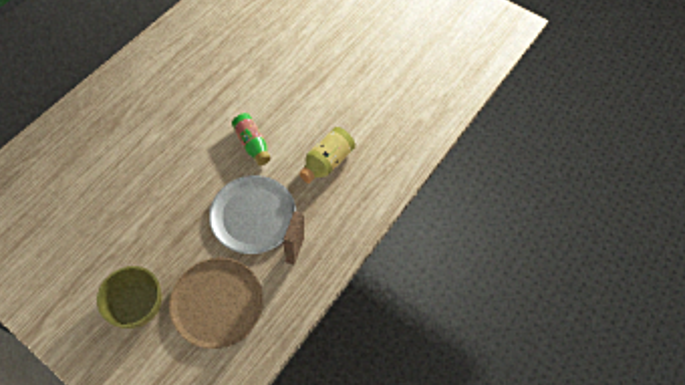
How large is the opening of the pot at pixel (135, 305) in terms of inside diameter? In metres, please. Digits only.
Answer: 0.10
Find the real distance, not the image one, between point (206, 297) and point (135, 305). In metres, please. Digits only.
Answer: 0.12
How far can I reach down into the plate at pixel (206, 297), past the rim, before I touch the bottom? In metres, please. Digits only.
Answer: 0.01
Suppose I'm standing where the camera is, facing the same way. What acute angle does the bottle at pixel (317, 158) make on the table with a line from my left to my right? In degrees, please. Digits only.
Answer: 50
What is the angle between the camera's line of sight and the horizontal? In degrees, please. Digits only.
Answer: 62
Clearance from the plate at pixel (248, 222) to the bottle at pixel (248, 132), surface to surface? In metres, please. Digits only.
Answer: 0.02
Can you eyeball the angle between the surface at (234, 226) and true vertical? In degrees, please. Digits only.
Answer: 88
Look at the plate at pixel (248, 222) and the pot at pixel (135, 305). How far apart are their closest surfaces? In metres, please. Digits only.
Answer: 0.13
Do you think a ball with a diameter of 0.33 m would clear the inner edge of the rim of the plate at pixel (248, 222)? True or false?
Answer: False.
